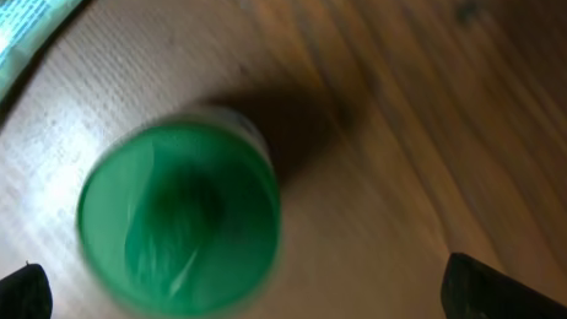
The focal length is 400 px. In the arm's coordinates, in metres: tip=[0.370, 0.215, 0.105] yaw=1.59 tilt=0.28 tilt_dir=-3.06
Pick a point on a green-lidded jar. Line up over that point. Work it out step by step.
Green-lidded jar: pixel (179, 212)
Spot straight below the gripper: (238, 253)
Error right in the picture ≈ -0.018 m
Error up in the picture ≈ 0.013 m
Picture right, in the arm's axes = (cos(yaw), sin(yaw)) = (cos(1.59), sin(1.59)) = (-0.019, 1.000)
Picture up, in the arm's axes = (-sin(yaw), cos(yaw)) = (-1.000, -0.019)
Move = error right · picture right + error up · picture up = -0.018 · (-0.019, 1.000) + 0.013 · (-1.000, -0.019) = (-0.013, -0.018) m
Target = tip + move = (0.370, 0.215) + (-0.013, -0.018) = (0.357, 0.197) m
Distance to move = √((-0.013)² + (-0.018)²) = 0.022 m
Lined up before moving (within 0.02 m)? 0.022 ≥ 0.02, so no
